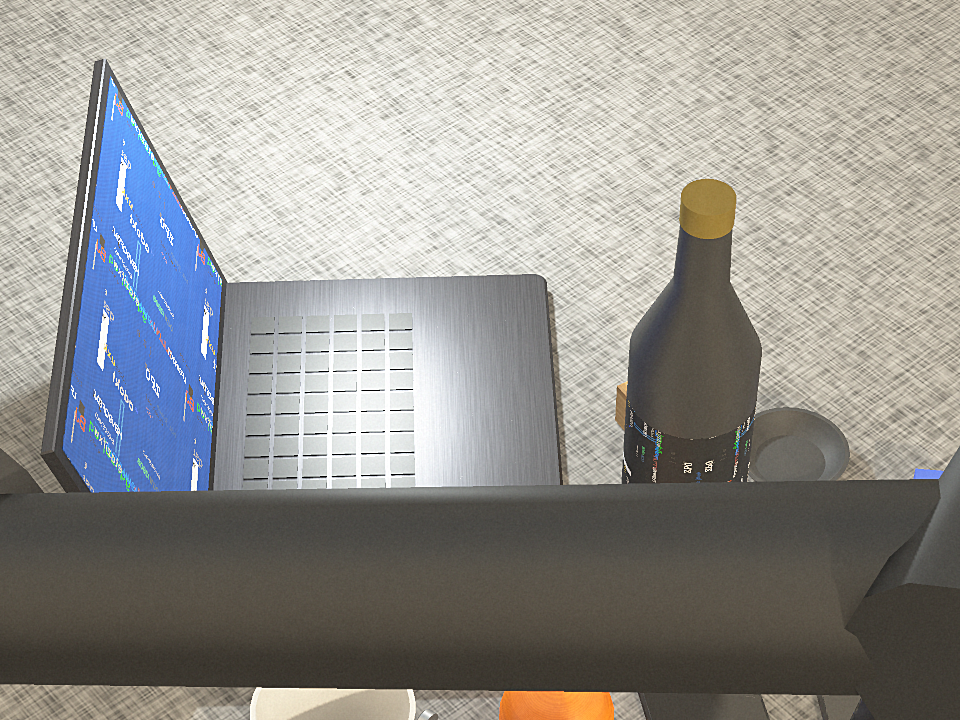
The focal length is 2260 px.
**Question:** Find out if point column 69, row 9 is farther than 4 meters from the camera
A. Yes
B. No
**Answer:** B

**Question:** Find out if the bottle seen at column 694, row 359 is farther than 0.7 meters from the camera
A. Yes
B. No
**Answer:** A

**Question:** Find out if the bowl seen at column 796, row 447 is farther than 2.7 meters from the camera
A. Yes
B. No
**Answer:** B

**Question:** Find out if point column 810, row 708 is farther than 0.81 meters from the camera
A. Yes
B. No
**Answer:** A

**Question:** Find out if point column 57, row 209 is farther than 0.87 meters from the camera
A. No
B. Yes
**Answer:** B

